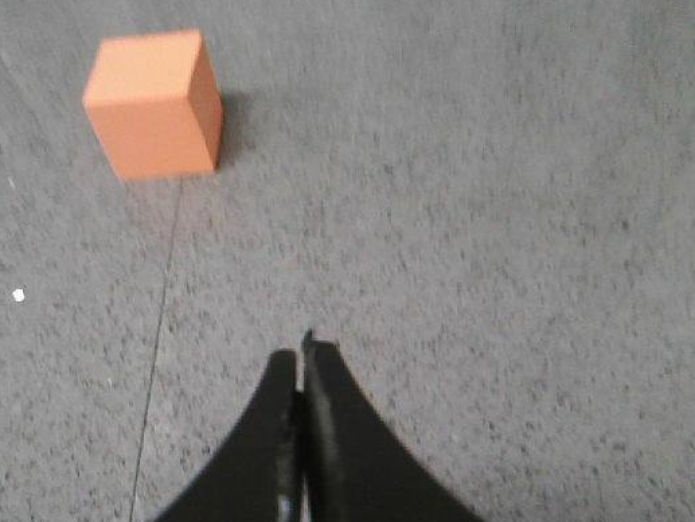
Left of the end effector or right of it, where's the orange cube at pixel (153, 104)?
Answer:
Left.
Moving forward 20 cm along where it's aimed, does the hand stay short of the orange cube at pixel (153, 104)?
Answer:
Yep.
